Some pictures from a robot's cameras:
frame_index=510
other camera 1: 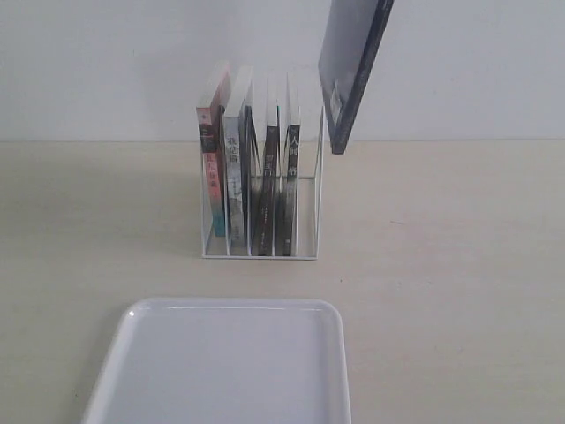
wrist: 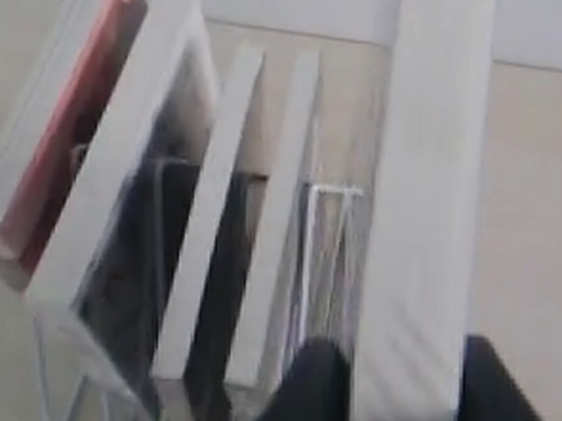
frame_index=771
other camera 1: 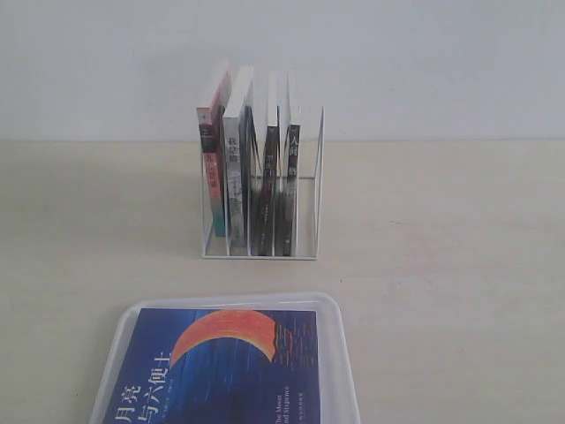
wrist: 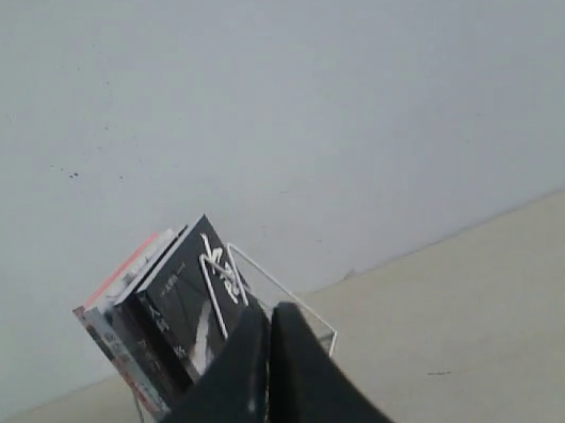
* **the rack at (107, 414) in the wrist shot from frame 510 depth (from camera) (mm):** 532
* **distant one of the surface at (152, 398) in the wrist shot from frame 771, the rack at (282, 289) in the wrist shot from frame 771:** rack at (282, 289) in the wrist shot from frame 771
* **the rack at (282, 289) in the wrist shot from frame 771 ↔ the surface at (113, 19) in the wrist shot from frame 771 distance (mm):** 422
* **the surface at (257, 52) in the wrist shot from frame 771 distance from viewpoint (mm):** 621
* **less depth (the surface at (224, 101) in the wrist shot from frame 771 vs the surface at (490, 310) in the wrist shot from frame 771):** surface at (490, 310) in the wrist shot from frame 771
